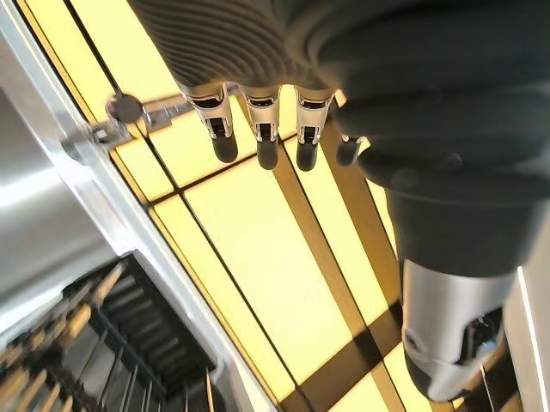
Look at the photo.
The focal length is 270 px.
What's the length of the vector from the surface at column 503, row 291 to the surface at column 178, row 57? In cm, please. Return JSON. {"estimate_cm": 11.0}
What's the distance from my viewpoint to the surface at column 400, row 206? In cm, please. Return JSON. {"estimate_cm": 6.8}
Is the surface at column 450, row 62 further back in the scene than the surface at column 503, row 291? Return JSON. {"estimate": false}
